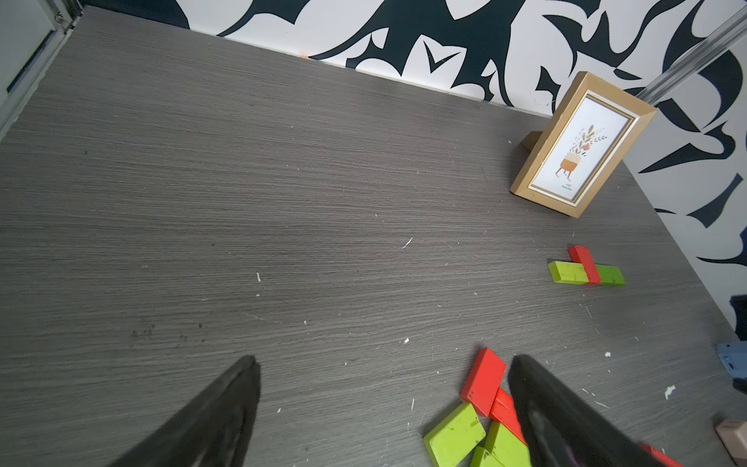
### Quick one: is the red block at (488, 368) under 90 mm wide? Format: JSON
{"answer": true}

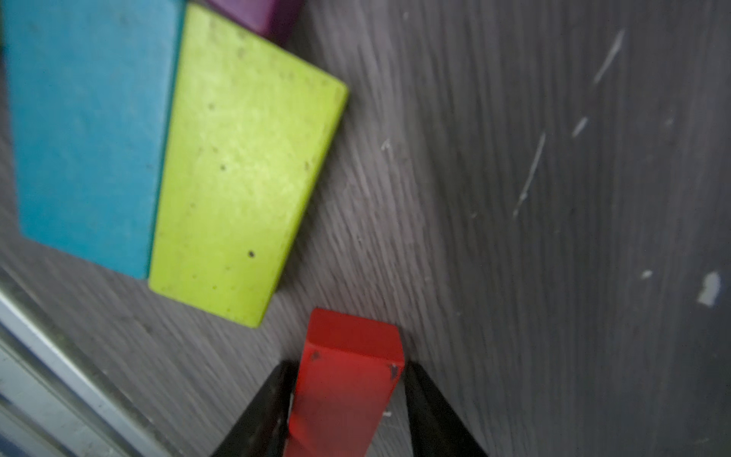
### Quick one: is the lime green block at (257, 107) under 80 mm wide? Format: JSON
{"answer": true}

